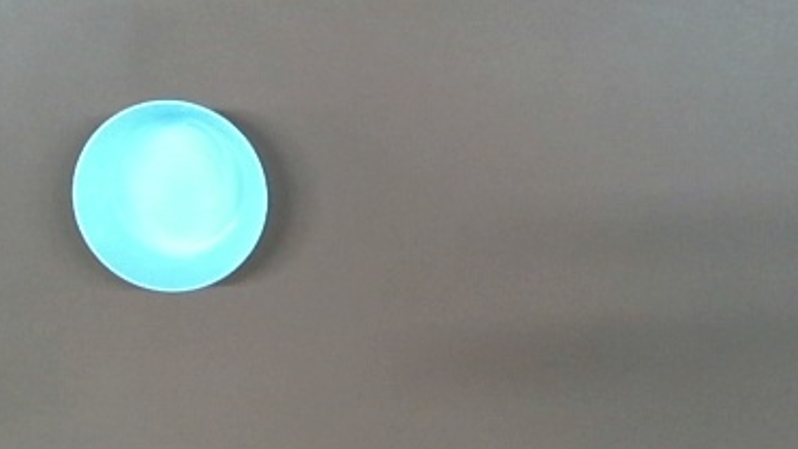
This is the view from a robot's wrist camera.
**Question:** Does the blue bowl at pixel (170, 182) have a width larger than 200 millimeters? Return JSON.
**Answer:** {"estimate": false}

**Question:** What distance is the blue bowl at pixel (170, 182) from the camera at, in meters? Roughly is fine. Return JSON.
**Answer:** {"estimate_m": 0.55}

